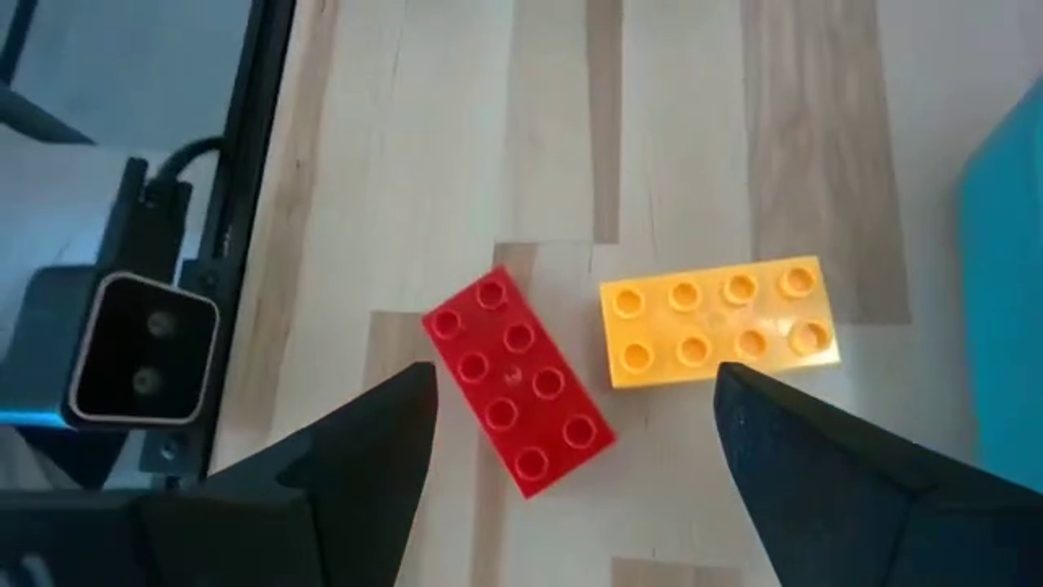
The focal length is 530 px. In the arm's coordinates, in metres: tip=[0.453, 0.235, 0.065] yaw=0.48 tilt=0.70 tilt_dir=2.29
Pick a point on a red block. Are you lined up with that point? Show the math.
Red block: pixel (522, 380)
Where the gripper would land if it went straight down: (595, 406)
Offset right in the image ~ -0.021 m
Offset up in the image ~ 0.007 m
Image right, in the arm's axes = (cos(yaw), sin(yaw)) = (cos(0.48), sin(0.48)) = (0.887, 0.462)
Image up, in the arm's axes = (-sin(yaw), cos(yaw)) = (-0.462, 0.887)
Move = offset right * image right + offset up * image up = -0.021 * (0.887, 0.462) + 0.007 * (-0.462, 0.887) = (-0.022, -0.003) m
Goal = tip + move = (0.453, 0.235) + (-0.022, -0.003) = (0.431, 0.232) m
Distance to move = sqrt((-0.022)**2 + (-0.003)**2) = 0.022 m
Lined up (within 0.02 m)? 0.022 >= 0.02, so no
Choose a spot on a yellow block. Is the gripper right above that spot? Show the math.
Yellow block: pixel (721, 318)
Where the gripper would land if it went straight down: (595, 406)
Offset right in the image ~ 0.034 m
Offset up in the image ~ 0.023 m
Image right, in the arm's axes = (cos(yaw), sin(yaw)) = (cos(0.48), sin(0.48)) = (0.887, 0.462)
Image up, in the arm's axes = (-sin(yaw), cos(yaw)) = (-0.462, 0.887)
Move = offset right * image right + offset up * image up = 0.034 * (0.887, 0.462) + 0.023 * (-0.462, 0.887) = (0.020, 0.036) m
Goal = tip + move = (0.453, 0.235) + (0.020, 0.036) = (0.473, 0.271) m
Distance to move = sqrt(0.020**2 + 0.036**2) = 0.041 m
Lined up (within 0.02 m)? 0.041 >= 0.02, so no
